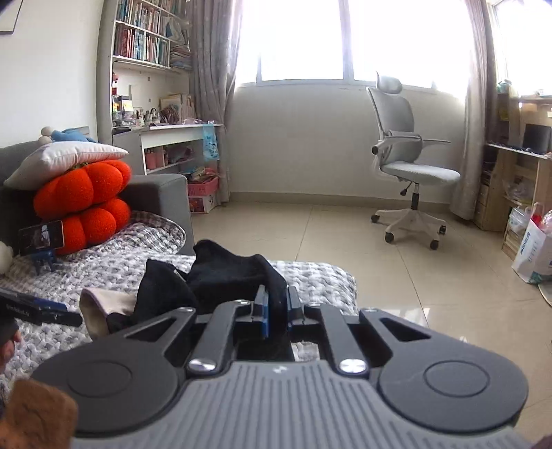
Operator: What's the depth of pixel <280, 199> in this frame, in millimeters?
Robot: 2096 mm
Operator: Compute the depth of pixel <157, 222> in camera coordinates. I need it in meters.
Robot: 0.671 m
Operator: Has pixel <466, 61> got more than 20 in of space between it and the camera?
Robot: Yes
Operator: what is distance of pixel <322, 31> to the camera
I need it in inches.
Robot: 65.9 in
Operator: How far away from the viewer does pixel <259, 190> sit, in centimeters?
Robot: 221.1 cm
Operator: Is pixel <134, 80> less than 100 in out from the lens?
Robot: Yes
